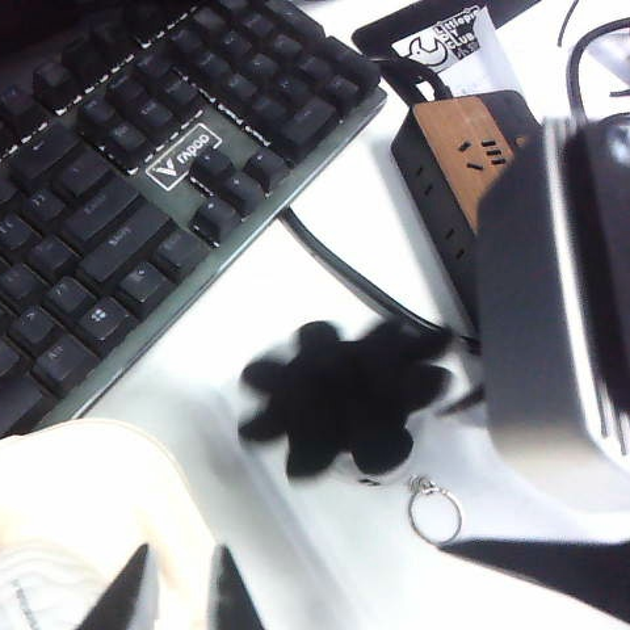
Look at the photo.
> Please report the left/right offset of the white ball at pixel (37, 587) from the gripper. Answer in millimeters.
61 millimeters left.
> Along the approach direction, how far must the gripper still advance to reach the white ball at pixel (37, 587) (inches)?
2.7 inches.
